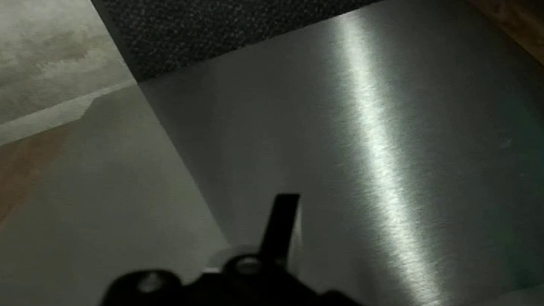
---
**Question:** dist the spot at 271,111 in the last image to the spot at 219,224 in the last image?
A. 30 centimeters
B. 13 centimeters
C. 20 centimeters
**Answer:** C. 20 centimeters

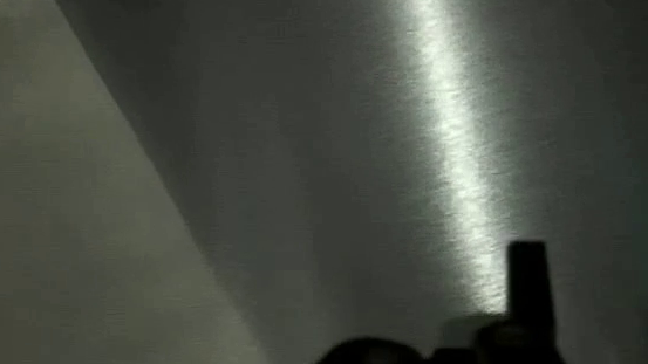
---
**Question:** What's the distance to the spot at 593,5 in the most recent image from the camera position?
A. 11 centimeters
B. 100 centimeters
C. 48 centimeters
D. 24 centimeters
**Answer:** C. 48 centimeters

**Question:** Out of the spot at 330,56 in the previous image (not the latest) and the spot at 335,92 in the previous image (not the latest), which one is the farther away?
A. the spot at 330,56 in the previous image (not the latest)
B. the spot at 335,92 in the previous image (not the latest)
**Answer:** A. the spot at 330,56 in the previous image (not the latest)

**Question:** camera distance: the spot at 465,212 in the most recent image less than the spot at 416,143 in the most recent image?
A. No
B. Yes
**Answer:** B. Yes

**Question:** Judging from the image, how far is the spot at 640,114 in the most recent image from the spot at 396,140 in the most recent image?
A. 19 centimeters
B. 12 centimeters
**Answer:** B. 12 centimeters

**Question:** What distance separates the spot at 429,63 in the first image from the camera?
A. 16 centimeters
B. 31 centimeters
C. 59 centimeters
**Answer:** C. 59 centimeters

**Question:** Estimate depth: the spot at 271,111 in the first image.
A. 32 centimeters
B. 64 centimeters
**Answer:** B. 64 centimeters

